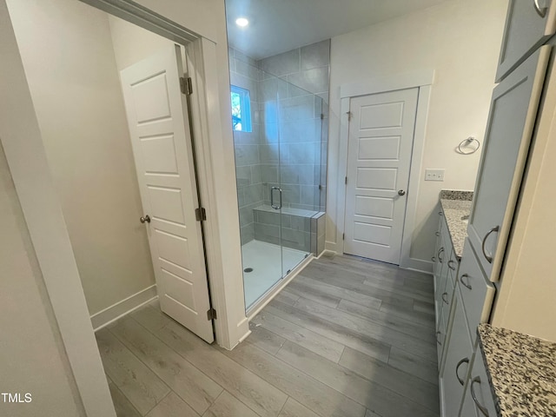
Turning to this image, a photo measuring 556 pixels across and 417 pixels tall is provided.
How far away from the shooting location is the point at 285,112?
3055 mm

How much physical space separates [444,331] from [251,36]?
3.30m

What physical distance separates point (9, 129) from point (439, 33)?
320 centimetres

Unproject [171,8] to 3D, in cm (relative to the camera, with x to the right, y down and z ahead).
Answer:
(-51, -95, 105)

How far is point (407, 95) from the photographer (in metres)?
2.41

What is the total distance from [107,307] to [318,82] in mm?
3426

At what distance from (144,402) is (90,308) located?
1029mm

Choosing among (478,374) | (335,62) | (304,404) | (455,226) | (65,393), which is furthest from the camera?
(335,62)

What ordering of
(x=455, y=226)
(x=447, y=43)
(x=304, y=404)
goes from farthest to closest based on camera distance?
1. (x=447, y=43)
2. (x=455, y=226)
3. (x=304, y=404)

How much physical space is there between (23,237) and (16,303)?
8.7 inches

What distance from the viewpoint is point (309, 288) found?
2480 mm

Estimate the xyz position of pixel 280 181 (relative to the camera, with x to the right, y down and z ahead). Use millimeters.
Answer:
(32, -405, 3262)

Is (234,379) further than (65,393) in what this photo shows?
Yes

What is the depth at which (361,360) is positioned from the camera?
159cm

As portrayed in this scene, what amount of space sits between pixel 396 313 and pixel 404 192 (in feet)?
4.48

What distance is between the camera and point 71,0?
1.61 metres

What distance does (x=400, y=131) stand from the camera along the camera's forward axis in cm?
252

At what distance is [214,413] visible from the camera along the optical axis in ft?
4.24

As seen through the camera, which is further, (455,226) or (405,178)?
(405,178)

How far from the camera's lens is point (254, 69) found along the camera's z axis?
3070mm

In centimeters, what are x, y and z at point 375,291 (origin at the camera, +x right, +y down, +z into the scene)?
(106, 90, 238)

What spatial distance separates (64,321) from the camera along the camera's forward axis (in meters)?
0.82

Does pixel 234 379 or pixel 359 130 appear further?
pixel 359 130
